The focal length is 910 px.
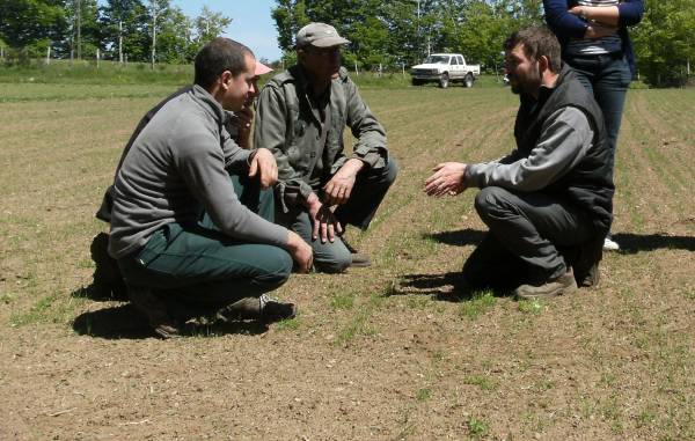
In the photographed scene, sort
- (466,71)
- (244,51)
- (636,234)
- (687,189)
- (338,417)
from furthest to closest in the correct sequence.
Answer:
(466,71), (687,189), (636,234), (244,51), (338,417)

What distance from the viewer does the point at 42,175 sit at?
10.6 m

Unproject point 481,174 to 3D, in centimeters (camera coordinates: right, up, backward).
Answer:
(75, 26, -514)

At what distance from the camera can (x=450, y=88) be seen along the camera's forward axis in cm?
4538

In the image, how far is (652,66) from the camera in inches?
2486

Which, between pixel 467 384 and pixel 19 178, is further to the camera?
pixel 19 178

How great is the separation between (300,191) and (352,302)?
87cm

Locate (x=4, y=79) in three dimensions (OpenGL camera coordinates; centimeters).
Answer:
(-1449, 596, -3844)

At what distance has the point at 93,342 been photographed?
4.60 metres

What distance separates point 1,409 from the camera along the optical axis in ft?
12.2

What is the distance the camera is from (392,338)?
181 inches

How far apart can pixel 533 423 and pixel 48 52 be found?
68.1m

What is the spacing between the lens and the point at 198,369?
13.6 ft

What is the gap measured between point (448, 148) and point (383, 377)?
9923 mm

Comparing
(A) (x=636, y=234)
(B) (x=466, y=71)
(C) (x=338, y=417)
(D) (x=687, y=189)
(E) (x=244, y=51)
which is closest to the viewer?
(C) (x=338, y=417)

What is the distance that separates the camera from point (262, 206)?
516 centimetres

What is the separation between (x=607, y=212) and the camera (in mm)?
5137

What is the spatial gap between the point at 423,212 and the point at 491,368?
166 inches

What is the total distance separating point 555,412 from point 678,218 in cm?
470

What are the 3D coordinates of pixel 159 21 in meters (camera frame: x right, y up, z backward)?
(-16.25, 17.20, -78.62)

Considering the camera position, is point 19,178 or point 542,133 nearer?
point 542,133

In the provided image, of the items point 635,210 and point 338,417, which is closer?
point 338,417

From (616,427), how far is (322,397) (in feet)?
3.85
